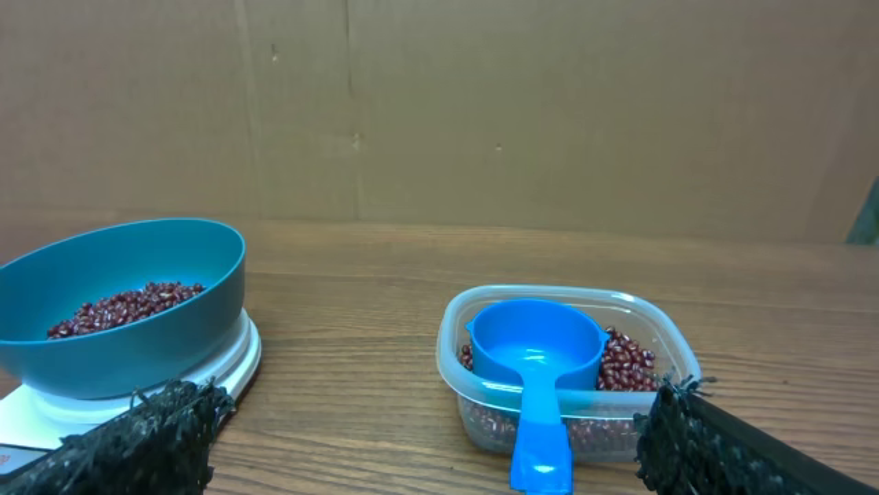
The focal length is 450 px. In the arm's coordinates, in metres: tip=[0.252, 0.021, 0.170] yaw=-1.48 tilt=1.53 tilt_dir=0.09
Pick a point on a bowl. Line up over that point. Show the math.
Bowl: pixel (124, 303)
Where the gripper would land: below the picture
Gap right in the picture ≈ -0.236 m
Gap up in the picture ≈ 0.207 m
Picture right, in the arm's axes = (cos(yaw), sin(yaw)) = (cos(-1.48), sin(-1.48)) = (0.091, -0.996)
Picture up, in the arm's axes = (-sin(yaw), cos(yaw)) = (0.996, 0.091)
Move = gap right · picture right + gap up · picture up = -0.236 · (0.091, -0.996) + 0.207 · (0.996, 0.091) = (0.185, 0.254) m
Target = tip + move = (0.252, 0.021) + (0.185, 0.254) = (0.437, 0.275) m
Length of the move = √(0.185² + 0.254²) = 0.314 m
Lined up before the move (within 0.02 m)? 0.314 ≥ 0.02, so no
